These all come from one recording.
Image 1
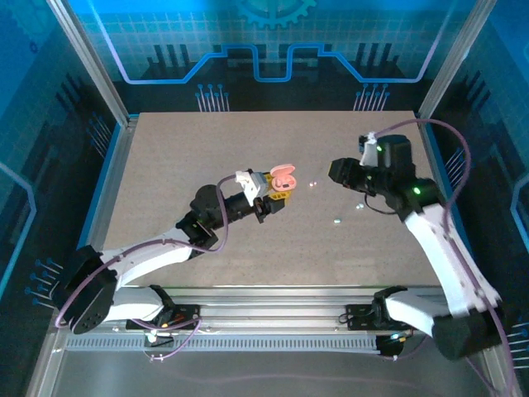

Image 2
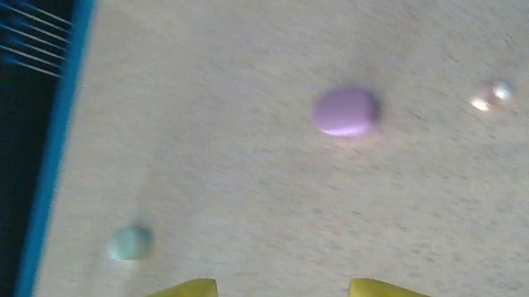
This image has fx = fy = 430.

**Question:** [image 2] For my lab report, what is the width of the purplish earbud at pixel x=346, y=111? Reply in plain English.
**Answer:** It's about 5.9 centimetres across.

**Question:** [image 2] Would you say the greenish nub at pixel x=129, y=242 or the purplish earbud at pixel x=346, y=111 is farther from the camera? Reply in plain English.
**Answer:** The greenish nub is more distant.

